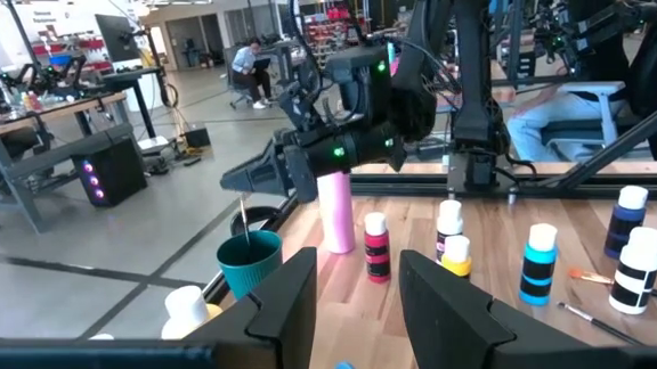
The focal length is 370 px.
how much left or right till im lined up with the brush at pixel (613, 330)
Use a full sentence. The lateral offset of the brush at pixel (613, 330) from the gripper fingertips is 30.1 centimeters right.
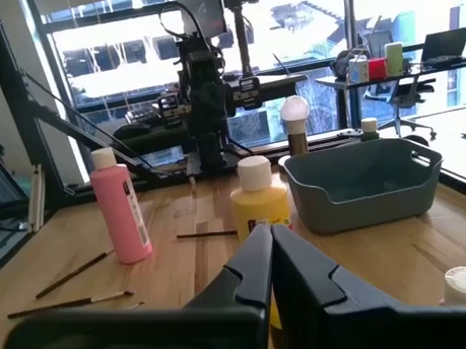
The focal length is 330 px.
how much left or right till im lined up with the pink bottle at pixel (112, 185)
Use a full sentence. The lateral offset of the pink bottle at pixel (112, 185) from the gripper fingertips is 18.4 centimeters left.
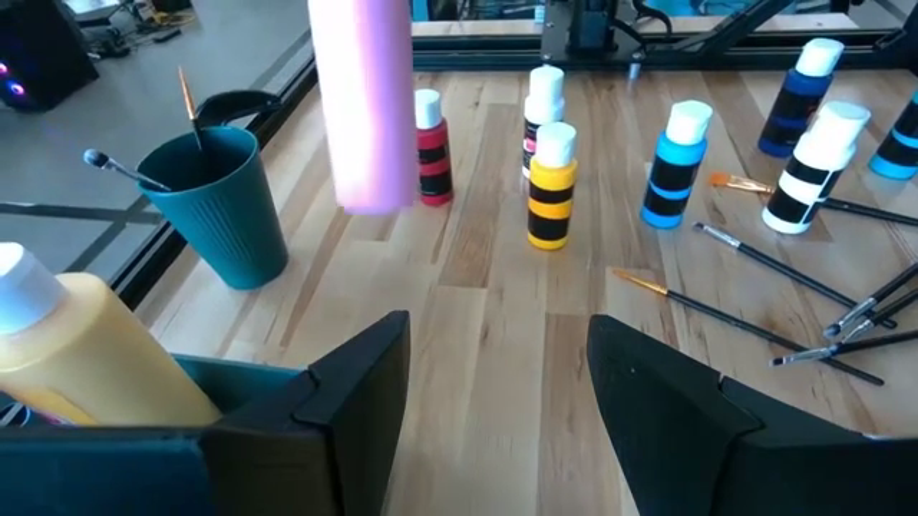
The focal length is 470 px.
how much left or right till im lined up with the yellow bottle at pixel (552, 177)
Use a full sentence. The lateral offset of the yellow bottle at pixel (552, 177) from the gripper fingertips is 5.3 centimeters right.
